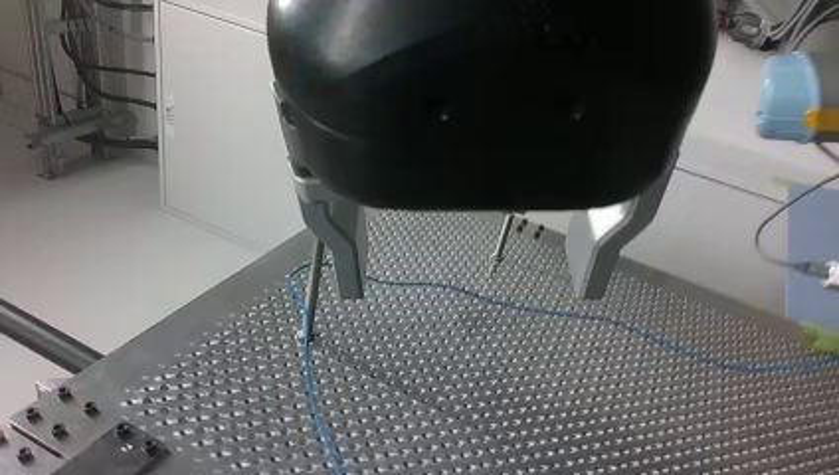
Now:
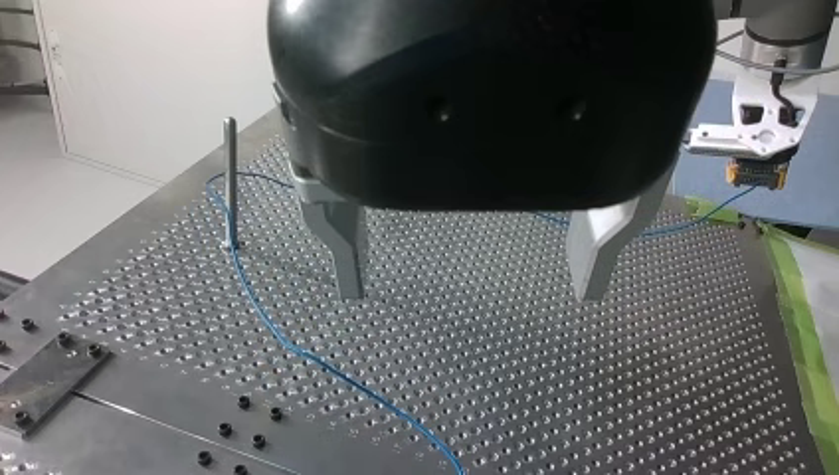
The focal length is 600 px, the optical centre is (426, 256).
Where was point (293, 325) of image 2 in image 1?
[358, 438]
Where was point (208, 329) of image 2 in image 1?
[270, 433]
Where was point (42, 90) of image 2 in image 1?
[152, 145]
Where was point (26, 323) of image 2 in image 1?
[89, 406]
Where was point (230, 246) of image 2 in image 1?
[305, 337]
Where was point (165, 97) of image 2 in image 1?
[263, 163]
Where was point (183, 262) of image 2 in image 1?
[255, 351]
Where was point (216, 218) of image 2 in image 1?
[295, 304]
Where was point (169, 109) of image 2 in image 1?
[265, 175]
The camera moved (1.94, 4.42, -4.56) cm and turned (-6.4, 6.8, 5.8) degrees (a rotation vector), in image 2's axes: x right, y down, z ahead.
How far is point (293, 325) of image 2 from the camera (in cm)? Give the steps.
In image 1: (358, 438)
Lens distortion: small
With the camera's turn undone = (358, 438) rotated by (6.4, -6.8, -5.8) degrees = (303, 379)
Disparity in y = 379 - 325 = 54 px
Pixels from centre = 379 - 256 = 123 px
Depth = (focal length * move down - pixels from centre * move ahead) / disparity = (600 * 4.42 - 123 * (-4.56)) / 54 = (2652 - (-560.88)) / 54 = 3212.88 / 54 = 59.5 cm
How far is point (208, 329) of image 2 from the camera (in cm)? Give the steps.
In image 1: (270, 433)
Lens distortion: small
With the camera's turn undone = (270, 433) rotated by (6.4, -6.8, -5.8) degrees = (213, 386)
Disparity in y = 386 - 329 = 57 px
Pixels from centre = 386 - 256 = 130 px
Depth = (focal length * move down - pixels from centre * move ahead) / disparity = (600 * 4.42 - 130 * (-4.56)) / 57 = (2652 - (-592.8)) / 57 = 3244.8 / 57 = 56.9 cm
